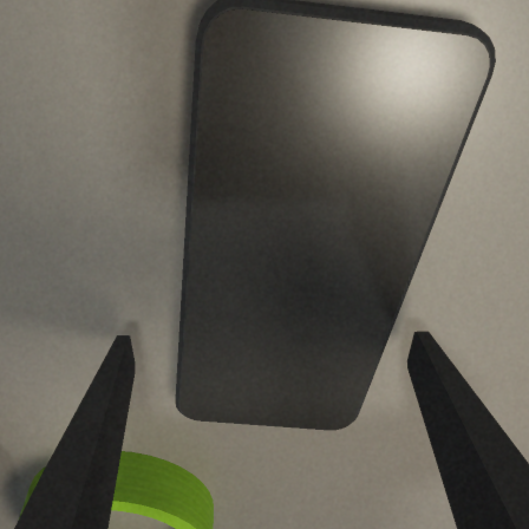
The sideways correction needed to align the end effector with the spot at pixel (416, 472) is 7.2 centimeters right.
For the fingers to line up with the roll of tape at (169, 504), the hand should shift 4.0 centimeters left.
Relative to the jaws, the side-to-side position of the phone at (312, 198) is 0.9 centimeters right.
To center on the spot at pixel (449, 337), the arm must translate right.
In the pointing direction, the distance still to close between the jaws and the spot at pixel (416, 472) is 1.4 centimeters.
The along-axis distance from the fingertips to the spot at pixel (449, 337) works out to 1.2 centimeters.
